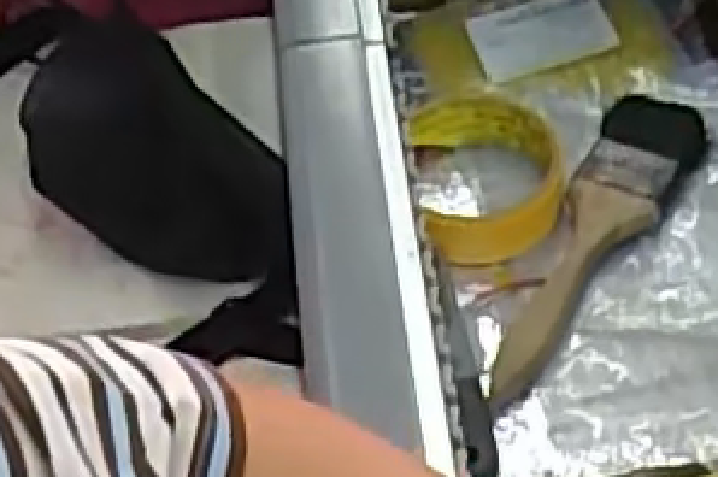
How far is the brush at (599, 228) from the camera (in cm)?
64.9
